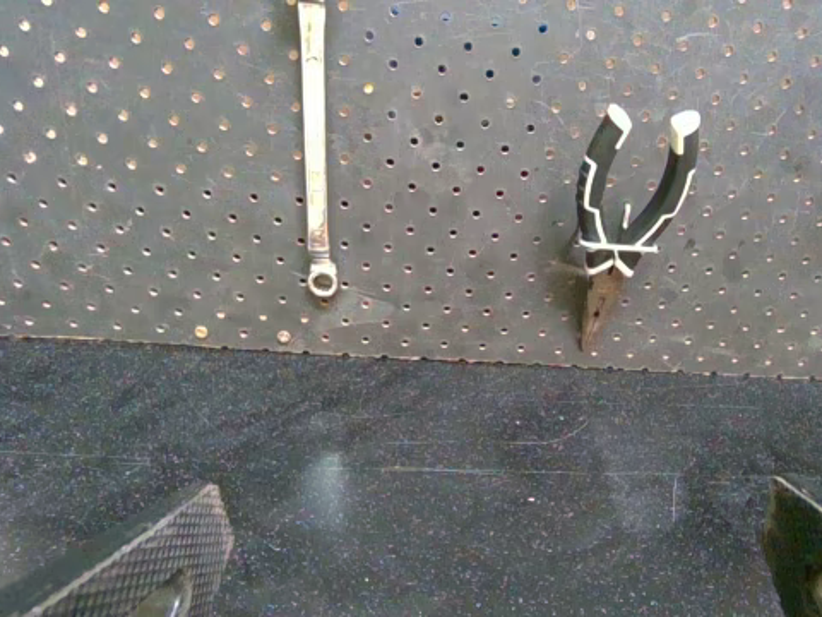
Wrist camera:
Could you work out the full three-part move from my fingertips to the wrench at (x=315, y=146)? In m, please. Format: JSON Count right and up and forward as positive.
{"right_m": -0.111, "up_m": 0.016, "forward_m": 0.248}

